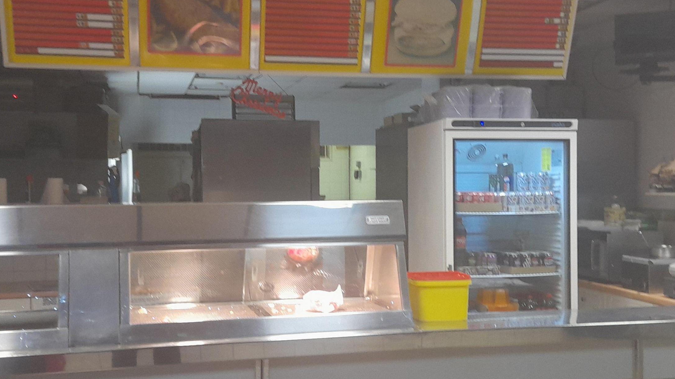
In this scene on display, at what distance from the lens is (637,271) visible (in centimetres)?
491

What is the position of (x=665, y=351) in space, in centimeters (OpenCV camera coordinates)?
(127, 63, 296)

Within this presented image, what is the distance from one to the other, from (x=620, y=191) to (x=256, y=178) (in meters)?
2.77

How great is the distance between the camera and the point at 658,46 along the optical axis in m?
5.24

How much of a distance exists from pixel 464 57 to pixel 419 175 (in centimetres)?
81

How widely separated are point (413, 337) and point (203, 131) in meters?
2.55

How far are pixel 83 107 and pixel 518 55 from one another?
4.05 m

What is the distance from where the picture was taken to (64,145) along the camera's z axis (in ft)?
22.5

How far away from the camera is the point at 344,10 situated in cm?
450

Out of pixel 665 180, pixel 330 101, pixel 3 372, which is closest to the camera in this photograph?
pixel 3 372

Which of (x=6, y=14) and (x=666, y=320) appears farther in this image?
(x=6, y=14)

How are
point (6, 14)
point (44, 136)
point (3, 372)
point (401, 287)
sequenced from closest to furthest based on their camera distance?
point (3, 372)
point (401, 287)
point (6, 14)
point (44, 136)

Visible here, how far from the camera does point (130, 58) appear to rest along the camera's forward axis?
429cm

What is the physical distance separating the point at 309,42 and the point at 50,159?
3.37 meters

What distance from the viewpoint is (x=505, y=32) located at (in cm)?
477

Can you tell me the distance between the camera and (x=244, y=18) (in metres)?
4.40

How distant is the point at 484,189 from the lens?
16.6 ft

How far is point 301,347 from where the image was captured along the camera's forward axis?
2680 millimetres

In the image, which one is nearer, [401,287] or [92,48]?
[401,287]

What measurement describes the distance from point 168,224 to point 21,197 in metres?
4.79

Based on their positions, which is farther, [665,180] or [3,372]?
[665,180]

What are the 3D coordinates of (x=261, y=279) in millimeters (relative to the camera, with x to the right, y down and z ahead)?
(-299, 355, 3069)

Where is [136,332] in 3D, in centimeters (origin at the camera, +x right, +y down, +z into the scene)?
(-68, 49, 267)
